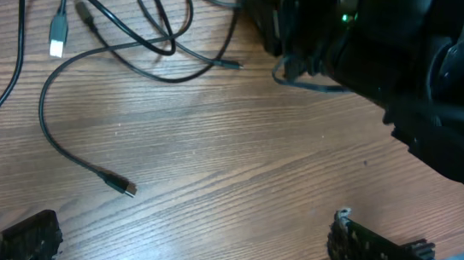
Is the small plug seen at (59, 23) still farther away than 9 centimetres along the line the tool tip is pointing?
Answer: Yep.
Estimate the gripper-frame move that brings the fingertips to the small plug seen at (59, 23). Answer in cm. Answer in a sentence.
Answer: Go 14.4 centimetres to the left, 4.6 centimetres up and 23.6 centimetres forward.
